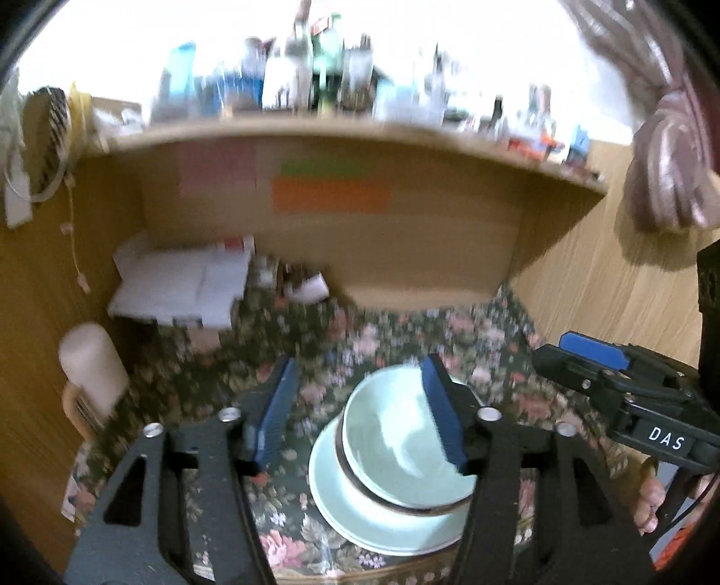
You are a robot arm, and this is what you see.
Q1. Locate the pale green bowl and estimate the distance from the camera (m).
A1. (x=396, y=445), 0.235 metres

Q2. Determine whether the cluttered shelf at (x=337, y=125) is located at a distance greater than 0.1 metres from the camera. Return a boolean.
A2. True

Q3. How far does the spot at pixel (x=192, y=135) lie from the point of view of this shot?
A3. 0.195 metres

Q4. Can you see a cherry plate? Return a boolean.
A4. False

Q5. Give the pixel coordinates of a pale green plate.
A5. (x=356, y=518)

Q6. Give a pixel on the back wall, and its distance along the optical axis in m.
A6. (x=360, y=252), 0.513 metres

